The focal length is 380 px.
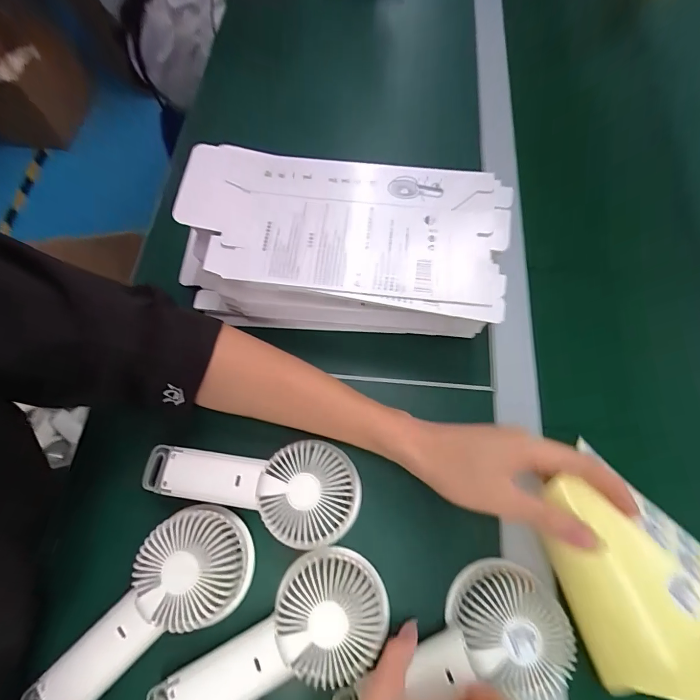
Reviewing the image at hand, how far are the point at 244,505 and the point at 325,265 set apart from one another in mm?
217

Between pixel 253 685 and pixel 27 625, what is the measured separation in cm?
16.4

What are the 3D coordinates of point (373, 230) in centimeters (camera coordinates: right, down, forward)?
(2.1, -10.8, 34.4)

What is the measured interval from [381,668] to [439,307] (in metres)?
0.274

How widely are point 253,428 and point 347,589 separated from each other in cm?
15.3

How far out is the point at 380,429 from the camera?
30.0cm

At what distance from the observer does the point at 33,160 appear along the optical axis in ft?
4.822

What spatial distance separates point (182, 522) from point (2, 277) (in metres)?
0.215

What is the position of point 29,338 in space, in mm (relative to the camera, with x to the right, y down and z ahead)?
(-201, -8, 237)

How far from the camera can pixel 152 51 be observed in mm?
786

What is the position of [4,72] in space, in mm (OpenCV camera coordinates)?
(-1225, -984, 1345)

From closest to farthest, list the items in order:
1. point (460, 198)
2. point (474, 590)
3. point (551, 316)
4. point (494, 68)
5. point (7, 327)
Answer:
1. point (7, 327)
2. point (474, 590)
3. point (460, 198)
4. point (551, 316)
5. point (494, 68)

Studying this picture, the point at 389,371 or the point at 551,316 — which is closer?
the point at 389,371

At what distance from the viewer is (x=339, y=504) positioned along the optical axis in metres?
0.313

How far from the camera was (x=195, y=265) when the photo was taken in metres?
0.398

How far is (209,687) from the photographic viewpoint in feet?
0.897

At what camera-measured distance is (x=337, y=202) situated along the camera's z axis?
0.361 metres

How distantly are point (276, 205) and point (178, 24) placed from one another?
708 millimetres

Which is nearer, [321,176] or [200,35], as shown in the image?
[321,176]

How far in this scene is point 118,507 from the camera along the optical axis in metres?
0.331

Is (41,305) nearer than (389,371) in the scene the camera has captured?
Yes

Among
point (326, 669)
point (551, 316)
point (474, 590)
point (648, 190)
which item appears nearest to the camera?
point (326, 669)

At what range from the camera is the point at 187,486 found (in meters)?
0.323
